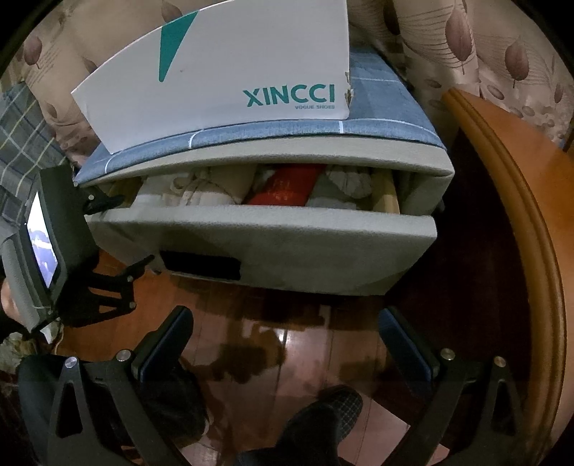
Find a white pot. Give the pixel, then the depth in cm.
not in view
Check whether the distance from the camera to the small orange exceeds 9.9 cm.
not found
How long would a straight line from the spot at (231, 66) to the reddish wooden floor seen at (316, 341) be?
roughly 53.5 cm
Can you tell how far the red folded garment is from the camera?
roughly 22.4 cm
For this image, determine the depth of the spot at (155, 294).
roughly 60.3 cm
